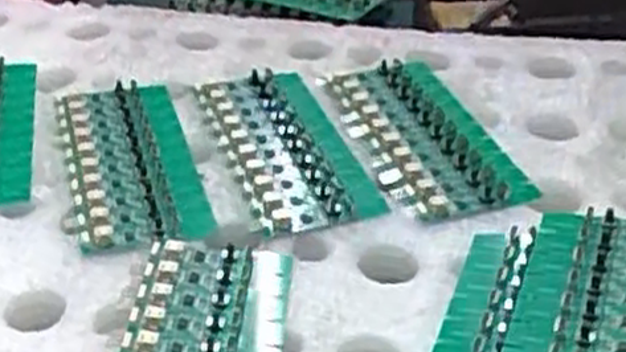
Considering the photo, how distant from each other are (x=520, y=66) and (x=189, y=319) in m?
0.272

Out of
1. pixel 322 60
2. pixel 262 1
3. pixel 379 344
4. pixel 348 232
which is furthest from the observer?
pixel 262 1

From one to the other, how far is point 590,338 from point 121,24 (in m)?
0.382

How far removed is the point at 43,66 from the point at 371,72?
19.6cm

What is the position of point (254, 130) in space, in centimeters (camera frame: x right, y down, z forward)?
(-3.0, -2.4, 51.0)

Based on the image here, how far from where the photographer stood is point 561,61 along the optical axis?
577 millimetres

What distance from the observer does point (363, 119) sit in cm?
51.9

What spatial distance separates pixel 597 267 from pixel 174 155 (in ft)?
0.705

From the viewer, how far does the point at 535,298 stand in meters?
0.381

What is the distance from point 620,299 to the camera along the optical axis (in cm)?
37.7

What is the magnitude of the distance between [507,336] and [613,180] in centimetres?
14.9

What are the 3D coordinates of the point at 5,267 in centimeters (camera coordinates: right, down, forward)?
(-13.5, 4.1, 42.6)

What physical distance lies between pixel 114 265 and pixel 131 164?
0.076 m

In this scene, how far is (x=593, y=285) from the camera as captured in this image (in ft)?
1.253

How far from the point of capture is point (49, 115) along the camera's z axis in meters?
0.528

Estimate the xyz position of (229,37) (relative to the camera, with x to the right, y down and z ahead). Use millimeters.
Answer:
(-52, -86, 610)

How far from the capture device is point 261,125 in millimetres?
517

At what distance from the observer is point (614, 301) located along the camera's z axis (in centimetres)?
37.6

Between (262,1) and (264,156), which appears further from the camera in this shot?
(262,1)

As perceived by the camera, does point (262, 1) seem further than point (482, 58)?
Yes

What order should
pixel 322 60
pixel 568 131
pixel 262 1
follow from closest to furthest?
1. pixel 568 131
2. pixel 322 60
3. pixel 262 1

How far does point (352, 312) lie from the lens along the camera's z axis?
1.345 feet

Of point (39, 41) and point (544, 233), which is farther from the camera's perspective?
point (39, 41)
